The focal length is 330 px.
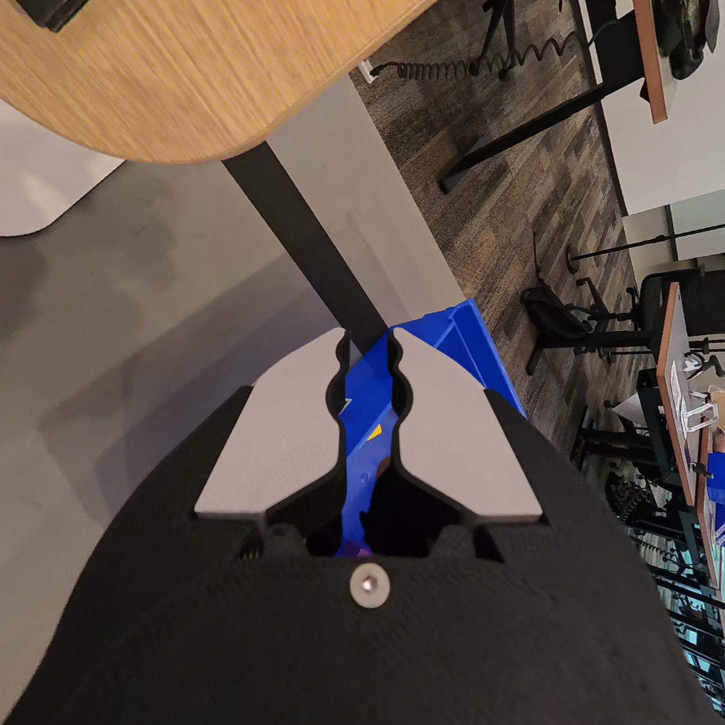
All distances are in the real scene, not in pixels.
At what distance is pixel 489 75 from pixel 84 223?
253.2cm

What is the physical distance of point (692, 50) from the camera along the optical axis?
38.92 inches

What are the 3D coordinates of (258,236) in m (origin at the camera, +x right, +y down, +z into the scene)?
(-0.085, -0.104, 0.273)

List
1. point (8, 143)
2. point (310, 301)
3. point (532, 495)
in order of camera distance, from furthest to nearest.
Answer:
point (310, 301) → point (8, 143) → point (532, 495)

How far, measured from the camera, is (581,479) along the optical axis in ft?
0.230

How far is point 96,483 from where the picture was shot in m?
0.209

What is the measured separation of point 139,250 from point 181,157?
0.568 ft

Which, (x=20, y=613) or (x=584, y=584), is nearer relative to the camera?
(x=584, y=584)

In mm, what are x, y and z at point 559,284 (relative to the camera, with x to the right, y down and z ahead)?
(1536, -612, 2538)

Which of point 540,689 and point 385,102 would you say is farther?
point 385,102

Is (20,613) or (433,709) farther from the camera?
(20,613)

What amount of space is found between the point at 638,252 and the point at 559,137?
2595 millimetres

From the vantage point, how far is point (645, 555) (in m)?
3.696

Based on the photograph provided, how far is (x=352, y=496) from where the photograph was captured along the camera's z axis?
1.083ft

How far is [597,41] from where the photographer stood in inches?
36.69

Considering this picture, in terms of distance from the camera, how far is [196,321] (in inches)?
9.63

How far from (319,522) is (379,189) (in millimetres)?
365

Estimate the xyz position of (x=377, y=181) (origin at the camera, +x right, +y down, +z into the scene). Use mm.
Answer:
(17, -199, 358)

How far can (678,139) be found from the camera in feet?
9.882

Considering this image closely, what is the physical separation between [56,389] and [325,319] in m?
0.192

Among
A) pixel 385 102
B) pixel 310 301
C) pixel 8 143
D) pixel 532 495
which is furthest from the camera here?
pixel 385 102

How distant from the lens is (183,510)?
65 mm

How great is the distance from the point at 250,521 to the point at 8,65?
4.38 inches
